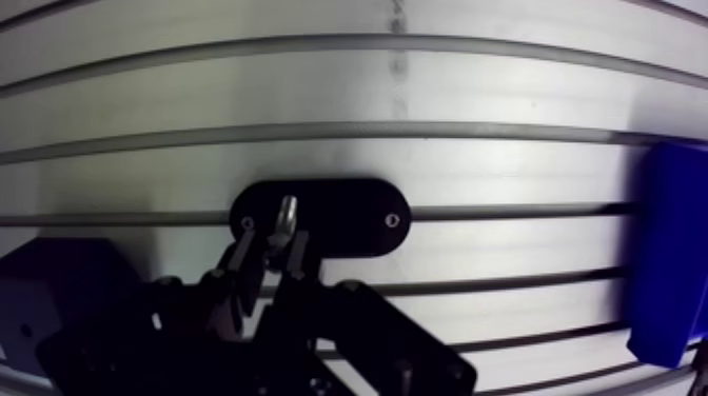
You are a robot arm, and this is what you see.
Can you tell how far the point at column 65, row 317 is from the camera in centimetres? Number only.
18.5
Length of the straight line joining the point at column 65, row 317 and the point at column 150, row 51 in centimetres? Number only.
16.4
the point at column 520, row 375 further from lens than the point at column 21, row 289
yep
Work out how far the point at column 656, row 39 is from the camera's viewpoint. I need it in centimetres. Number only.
20.4
